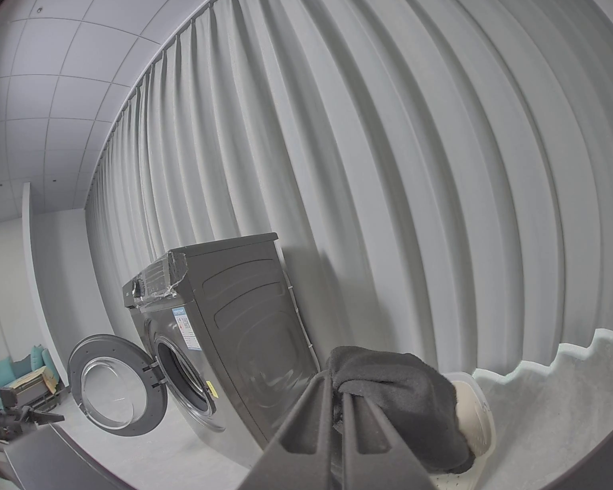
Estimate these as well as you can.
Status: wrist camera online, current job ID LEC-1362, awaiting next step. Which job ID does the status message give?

The job ID is LEC-1362.

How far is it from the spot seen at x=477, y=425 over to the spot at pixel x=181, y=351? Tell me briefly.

Just about 31.3 inches.

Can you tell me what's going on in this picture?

A gripper holds a piece of dark cloth near a dark grey front-loading washing machine with its door open, in front of a long pale curtain.

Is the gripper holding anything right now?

Yes, it is holding a piece of dark grey cloth.

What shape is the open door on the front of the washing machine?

The open door is round.

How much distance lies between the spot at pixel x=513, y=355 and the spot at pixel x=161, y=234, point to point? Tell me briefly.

Roughly 84.0 inches in a straight line.

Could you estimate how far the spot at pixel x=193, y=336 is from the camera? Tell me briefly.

It's 17.0 inches away.

